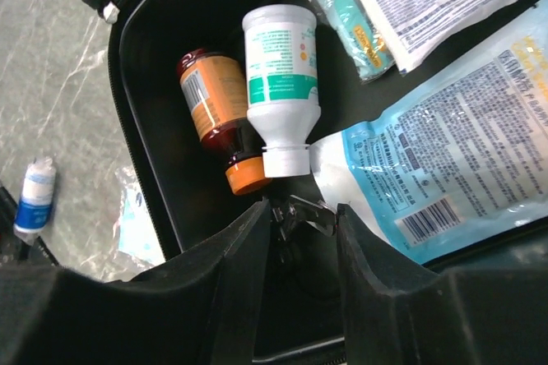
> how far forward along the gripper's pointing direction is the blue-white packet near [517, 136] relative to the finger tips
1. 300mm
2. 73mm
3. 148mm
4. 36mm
4
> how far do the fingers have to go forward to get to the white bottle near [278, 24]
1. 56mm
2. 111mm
2
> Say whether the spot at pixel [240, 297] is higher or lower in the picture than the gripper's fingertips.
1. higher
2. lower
2
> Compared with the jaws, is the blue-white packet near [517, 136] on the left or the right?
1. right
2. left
1
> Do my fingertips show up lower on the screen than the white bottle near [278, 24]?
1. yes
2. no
1
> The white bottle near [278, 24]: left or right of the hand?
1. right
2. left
2
